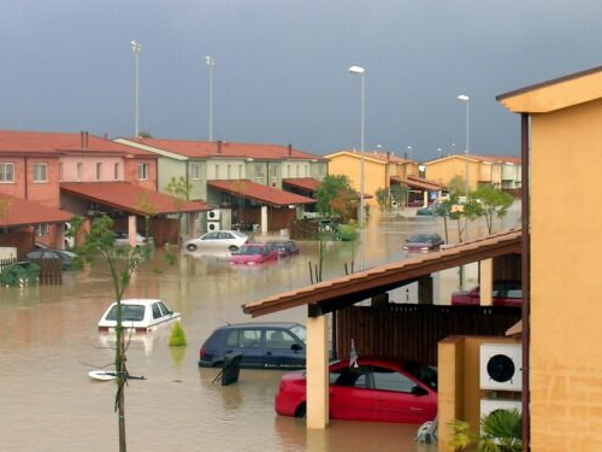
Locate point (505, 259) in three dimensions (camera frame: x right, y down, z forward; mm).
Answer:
(5713, 944, 34331)

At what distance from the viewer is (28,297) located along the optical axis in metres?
41.1

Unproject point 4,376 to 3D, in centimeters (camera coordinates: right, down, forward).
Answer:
(-607, 308, 2517)

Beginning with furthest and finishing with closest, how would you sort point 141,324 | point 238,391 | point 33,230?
1. point 33,230
2. point 141,324
3. point 238,391

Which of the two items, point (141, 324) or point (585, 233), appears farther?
point (141, 324)

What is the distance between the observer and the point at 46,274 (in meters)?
45.6

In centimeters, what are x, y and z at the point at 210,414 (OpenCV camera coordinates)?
(-157, 325, 2128)

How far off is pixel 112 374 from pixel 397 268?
325 inches

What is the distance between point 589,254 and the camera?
1500 centimetres

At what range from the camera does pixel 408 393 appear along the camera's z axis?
19675mm

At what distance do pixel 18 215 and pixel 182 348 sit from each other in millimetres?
26107

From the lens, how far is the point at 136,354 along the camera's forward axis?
91.7 ft

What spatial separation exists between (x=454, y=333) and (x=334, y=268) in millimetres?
29801

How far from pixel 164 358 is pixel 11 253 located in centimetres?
2282

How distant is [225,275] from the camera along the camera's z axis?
49.7 m

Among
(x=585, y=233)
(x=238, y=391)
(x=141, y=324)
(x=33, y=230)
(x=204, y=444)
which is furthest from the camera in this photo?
(x=33, y=230)

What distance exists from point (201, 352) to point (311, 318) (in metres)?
7.74

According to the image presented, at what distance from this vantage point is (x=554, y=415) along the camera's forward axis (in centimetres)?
1523

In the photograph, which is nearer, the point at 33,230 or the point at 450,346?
the point at 450,346

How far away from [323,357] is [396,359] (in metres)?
1.81

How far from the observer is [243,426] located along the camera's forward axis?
20164 millimetres

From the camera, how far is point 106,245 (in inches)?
677

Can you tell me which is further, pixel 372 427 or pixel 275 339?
pixel 275 339
